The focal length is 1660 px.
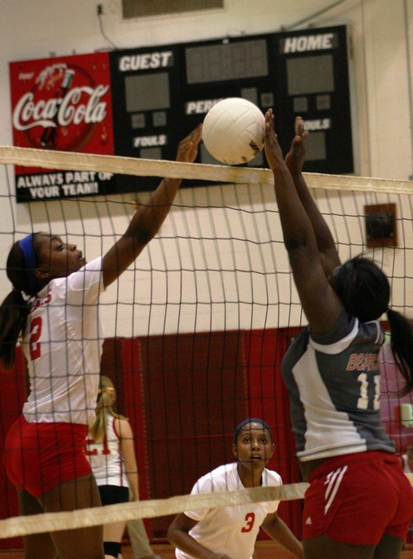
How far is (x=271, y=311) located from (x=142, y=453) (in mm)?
2052

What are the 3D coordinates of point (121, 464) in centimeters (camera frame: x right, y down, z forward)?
(-58, 126, 1127)

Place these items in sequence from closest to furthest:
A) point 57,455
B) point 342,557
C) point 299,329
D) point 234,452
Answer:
point 342,557, point 57,455, point 234,452, point 299,329

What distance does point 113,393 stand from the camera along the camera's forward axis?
13266 millimetres

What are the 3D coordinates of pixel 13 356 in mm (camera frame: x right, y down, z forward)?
(-850, 341, 7320)

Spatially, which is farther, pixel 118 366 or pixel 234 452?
pixel 118 366

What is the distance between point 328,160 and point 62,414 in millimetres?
10799

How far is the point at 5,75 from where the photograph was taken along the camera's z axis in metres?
19.1

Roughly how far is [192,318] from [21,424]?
1096 cm

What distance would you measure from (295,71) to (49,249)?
10.6 m

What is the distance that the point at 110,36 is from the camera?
62.1ft

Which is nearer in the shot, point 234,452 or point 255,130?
point 255,130

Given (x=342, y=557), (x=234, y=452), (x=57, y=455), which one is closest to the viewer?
(x=342, y=557)

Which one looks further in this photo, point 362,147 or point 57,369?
point 362,147

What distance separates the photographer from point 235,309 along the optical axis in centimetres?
1767

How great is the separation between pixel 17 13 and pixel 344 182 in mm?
11159

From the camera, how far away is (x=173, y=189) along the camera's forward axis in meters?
7.69

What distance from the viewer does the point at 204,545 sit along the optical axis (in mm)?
9016

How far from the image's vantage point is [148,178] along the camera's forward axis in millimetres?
17547

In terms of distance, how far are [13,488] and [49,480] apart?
10.8 m

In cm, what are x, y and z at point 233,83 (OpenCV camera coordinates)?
(29, -210, 1772)

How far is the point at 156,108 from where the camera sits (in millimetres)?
17875

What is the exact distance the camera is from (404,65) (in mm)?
17844
